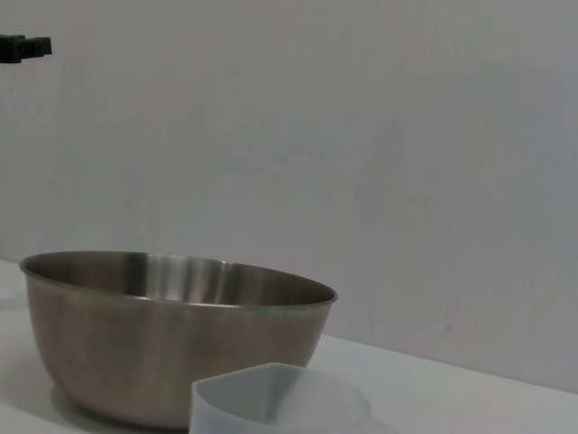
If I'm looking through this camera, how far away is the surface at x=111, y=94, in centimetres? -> Approximately 76.3 centimetres
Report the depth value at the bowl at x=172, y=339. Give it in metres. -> Approximately 0.314 metres
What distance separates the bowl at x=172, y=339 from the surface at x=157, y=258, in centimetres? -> Approximately 18.2 centimetres
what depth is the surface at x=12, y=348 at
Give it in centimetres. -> Approximately 46.7 centimetres
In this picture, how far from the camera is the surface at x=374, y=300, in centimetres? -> Approximately 62.8 centimetres
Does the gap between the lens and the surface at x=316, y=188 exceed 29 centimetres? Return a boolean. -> True
